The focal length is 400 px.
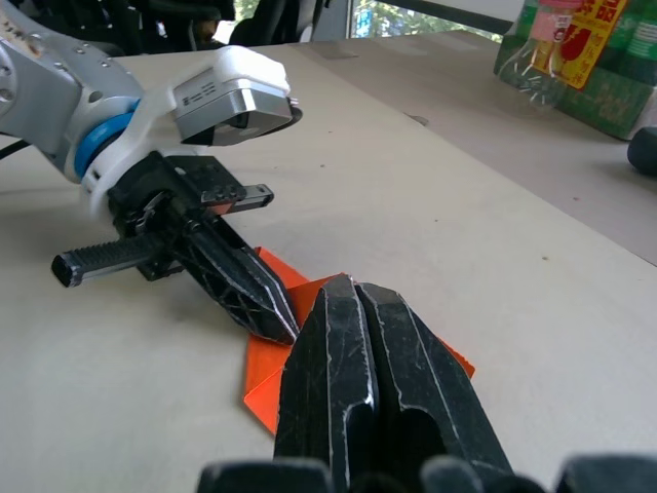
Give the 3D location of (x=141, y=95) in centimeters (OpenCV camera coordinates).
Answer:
(-10.0, -7.9, 21.0)

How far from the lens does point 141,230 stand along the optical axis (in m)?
0.19

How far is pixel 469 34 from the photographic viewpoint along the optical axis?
0.74 meters

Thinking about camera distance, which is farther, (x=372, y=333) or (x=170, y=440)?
(x=170, y=440)

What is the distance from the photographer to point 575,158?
36.7 cm

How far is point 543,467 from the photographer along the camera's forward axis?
148mm

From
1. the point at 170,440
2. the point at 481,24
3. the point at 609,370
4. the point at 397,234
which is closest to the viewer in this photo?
the point at 170,440

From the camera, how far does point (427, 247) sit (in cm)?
25.2

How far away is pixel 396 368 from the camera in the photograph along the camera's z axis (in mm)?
64

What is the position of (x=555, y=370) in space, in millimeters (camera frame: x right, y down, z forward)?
(104, 58, 183)

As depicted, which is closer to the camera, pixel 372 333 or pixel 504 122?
pixel 372 333

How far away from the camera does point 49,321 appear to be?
19.4cm

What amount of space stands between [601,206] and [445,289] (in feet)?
0.56

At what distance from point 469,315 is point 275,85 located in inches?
5.82

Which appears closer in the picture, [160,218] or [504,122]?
[160,218]

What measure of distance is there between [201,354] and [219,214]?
2.63 inches

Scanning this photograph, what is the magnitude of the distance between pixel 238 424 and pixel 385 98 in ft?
1.34

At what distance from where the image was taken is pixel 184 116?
0.559 ft

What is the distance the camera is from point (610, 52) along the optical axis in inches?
15.63

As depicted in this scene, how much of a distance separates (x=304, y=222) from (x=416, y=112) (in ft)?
0.79

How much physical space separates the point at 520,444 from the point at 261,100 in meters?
0.17

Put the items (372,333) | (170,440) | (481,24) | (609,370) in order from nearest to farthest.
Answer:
(372,333) < (170,440) < (609,370) < (481,24)

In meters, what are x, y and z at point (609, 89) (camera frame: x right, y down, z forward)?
(0.284, -0.157, 0.401)
